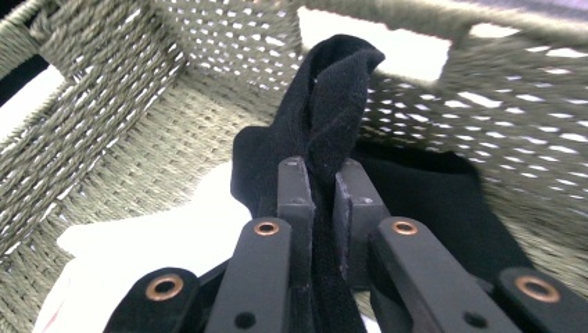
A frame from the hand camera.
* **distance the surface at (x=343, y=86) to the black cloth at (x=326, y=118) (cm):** 1.3
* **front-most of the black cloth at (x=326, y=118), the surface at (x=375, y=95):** black cloth at (x=326, y=118)
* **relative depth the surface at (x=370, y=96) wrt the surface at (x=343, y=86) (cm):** 7.8
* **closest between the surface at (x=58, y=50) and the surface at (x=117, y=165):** surface at (x=58, y=50)
